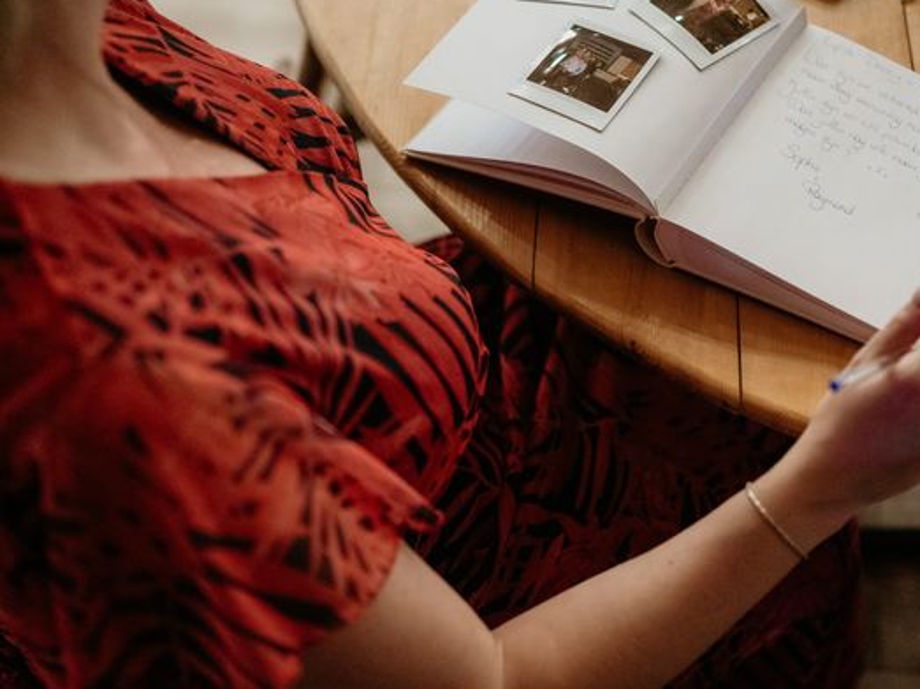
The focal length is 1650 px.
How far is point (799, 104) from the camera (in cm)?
111.4
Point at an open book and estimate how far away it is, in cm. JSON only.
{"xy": [750, 145], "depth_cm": 109.0}
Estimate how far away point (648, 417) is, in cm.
116.4
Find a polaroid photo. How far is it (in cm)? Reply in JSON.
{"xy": [586, 74], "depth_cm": 109.1}
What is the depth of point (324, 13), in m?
1.21
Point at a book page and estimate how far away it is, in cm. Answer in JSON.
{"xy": [875, 185], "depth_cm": 107.1}
